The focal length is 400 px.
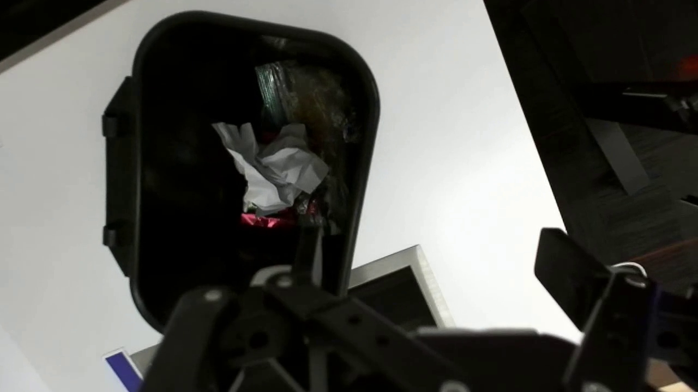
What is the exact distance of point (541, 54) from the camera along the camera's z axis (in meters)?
1.073

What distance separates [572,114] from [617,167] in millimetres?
193

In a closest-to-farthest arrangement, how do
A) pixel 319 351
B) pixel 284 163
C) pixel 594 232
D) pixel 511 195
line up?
pixel 319 351 → pixel 284 163 → pixel 511 195 → pixel 594 232

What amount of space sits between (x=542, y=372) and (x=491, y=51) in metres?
0.312

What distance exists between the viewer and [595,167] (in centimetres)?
113.6

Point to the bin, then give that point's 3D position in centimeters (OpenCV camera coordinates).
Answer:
[120,179], at (-12.7, -1.0, 22.0)

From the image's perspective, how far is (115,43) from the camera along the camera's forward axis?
1.125ft

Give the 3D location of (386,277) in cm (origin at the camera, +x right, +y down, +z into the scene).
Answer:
(3.4, 8.0, 39.9)

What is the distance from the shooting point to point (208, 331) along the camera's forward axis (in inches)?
3.66

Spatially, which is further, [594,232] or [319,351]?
[594,232]

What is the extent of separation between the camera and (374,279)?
399mm

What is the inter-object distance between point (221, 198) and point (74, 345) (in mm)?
248

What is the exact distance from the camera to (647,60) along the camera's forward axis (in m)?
1.060

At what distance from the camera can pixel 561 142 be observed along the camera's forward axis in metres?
1.128

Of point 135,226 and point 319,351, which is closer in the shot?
point 319,351

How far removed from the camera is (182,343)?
0.090 meters

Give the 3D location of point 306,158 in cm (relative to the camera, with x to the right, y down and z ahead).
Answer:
(-3.6, -3.1, 31.6)

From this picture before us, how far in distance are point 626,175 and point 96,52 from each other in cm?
124.9
